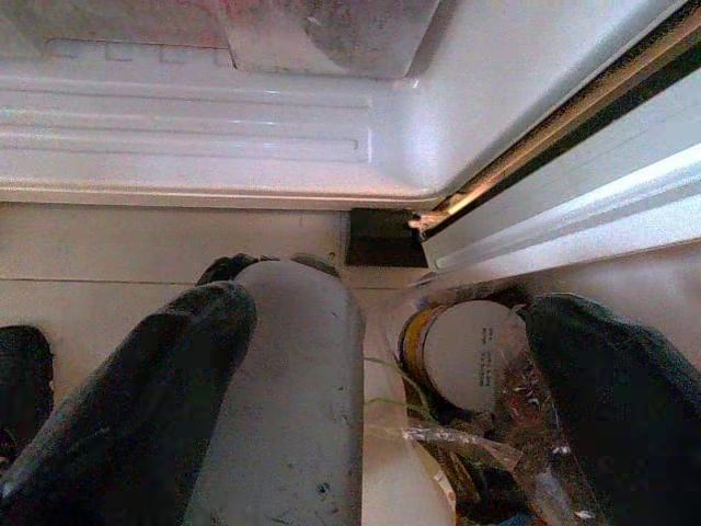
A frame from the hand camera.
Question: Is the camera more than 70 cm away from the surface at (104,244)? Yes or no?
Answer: no

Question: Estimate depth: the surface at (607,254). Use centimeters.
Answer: 16.2 cm

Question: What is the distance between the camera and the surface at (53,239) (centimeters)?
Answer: 50.7 cm

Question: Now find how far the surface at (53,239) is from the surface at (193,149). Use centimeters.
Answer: 24.5 cm

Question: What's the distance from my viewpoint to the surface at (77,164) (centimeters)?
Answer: 38.8 cm

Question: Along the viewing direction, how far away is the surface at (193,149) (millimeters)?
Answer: 391 mm

